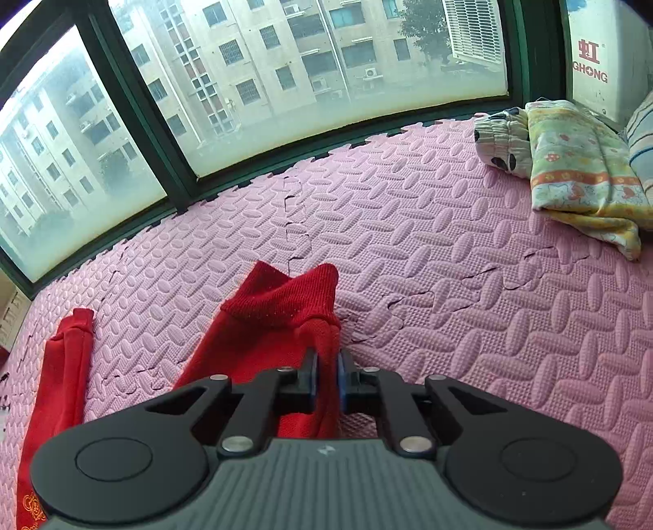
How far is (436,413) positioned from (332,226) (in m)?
0.226

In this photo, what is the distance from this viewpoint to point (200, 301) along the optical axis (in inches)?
10.51

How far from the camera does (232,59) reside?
1.071ft

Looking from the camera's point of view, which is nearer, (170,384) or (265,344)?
(265,344)

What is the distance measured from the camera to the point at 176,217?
16.61 inches

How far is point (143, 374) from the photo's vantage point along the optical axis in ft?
0.750

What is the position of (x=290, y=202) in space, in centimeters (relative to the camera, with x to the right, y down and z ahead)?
(-3.9, -9.0, 33.3)

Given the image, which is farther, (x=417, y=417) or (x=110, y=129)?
(x=110, y=129)

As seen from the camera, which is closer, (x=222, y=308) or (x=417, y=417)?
(x=417, y=417)

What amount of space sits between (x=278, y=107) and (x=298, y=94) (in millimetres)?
36

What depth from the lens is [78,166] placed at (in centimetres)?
38.2

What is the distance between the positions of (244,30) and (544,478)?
486 mm

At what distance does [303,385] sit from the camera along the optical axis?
95 mm

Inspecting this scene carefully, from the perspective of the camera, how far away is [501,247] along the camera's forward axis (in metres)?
0.203

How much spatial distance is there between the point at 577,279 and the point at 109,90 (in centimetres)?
56.7

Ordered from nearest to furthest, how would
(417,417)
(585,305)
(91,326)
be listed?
(417,417) → (585,305) → (91,326)

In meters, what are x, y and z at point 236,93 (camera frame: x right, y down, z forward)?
(-0.130, -0.274, 0.366)

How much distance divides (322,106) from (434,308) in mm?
359

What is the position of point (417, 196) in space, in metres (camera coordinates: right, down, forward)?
(0.088, -0.083, 0.274)

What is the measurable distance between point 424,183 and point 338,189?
3.63 inches

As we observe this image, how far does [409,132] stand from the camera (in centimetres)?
37.1

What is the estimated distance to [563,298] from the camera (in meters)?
0.157

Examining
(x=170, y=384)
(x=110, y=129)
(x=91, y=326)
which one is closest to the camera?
(x=170, y=384)
